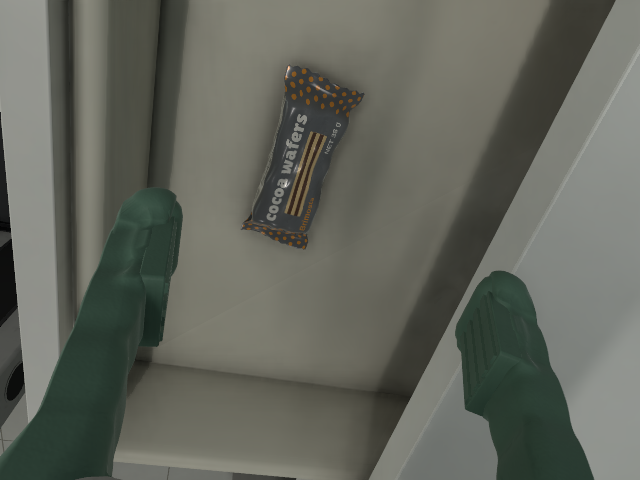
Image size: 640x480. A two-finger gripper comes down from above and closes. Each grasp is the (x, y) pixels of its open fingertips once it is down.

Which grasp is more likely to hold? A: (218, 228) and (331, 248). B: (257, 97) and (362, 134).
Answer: B

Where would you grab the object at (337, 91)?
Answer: [[253, 150], [338, 176]]

